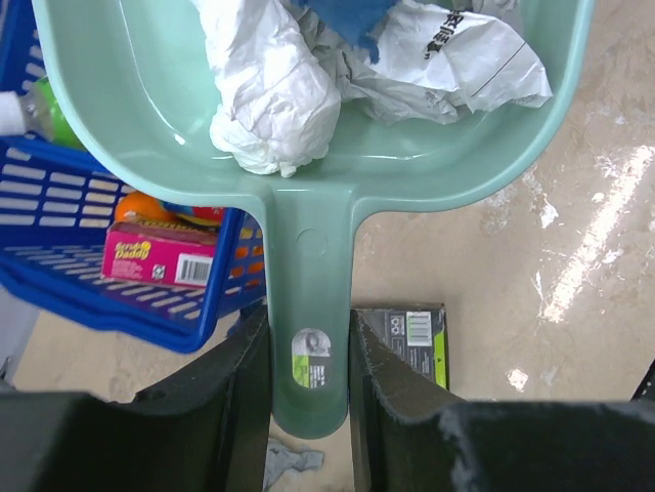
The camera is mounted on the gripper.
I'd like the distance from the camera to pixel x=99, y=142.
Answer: 4.3 inches
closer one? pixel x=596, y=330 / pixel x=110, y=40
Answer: pixel x=110, y=40
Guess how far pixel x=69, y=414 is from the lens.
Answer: 1.3 inches
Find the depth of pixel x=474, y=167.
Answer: 4.6 inches
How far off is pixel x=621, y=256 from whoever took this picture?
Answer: 15.0 inches
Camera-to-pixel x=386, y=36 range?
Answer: 4.0 inches
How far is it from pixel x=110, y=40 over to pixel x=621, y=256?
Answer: 17.3 inches
